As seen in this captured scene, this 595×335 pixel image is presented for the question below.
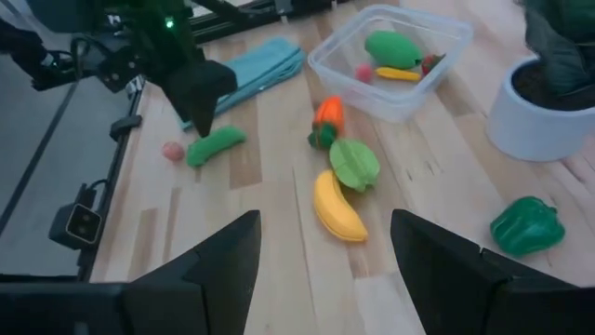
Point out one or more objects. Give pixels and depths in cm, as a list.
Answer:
- orange carrot (326,118): 39.5 cm
- green fruit (353,163): 34.6 cm
- yellow banana (337,206): 32.6 cm

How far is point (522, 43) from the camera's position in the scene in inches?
17.74

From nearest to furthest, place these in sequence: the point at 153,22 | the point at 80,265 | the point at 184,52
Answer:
1. the point at 153,22
2. the point at 184,52
3. the point at 80,265

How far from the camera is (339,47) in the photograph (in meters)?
0.457

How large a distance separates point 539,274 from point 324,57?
0.422 m

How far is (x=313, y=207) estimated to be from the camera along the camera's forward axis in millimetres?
365

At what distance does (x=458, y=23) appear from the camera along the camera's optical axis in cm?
39.9

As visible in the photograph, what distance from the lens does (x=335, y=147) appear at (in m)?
0.377

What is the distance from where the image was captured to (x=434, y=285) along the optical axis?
7.8 centimetres

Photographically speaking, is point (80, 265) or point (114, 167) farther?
point (114, 167)

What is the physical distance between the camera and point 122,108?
56.7cm

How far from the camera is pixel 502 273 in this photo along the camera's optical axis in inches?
2.42

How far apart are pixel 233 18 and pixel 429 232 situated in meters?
0.655

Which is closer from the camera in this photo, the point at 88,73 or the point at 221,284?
the point at 221,284

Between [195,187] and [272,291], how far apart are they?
187 mm

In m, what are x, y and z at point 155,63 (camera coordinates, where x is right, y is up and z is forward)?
(-0.150, 0.110, 0.314)

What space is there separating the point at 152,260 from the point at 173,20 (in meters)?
0.275

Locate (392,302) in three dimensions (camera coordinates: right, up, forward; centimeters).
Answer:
(8.9, -12.8, 28.8)
